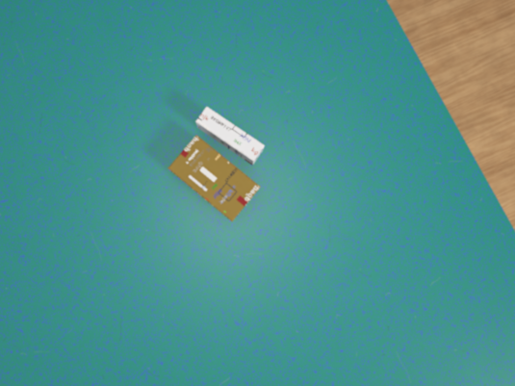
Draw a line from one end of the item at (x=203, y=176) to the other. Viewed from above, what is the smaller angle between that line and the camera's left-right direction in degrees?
39

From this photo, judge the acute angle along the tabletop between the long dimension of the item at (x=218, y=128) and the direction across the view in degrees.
35

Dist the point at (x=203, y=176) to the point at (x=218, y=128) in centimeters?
3.8

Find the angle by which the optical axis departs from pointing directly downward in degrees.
7

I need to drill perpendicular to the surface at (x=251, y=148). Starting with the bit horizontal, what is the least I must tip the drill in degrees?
90

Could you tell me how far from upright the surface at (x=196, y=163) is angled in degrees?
90

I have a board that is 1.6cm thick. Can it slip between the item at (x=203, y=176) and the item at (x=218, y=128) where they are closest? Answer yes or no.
No

